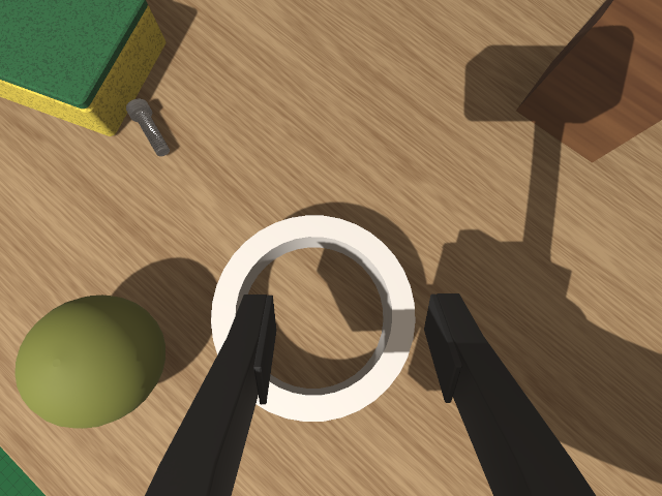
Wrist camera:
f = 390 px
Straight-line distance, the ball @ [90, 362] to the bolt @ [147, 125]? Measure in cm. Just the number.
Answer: 13.4
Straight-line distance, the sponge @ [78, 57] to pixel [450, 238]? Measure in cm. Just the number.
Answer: 22.1
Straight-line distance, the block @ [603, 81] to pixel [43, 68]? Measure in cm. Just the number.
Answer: 28.4
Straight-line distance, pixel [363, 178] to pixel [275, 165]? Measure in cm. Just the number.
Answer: 5.3
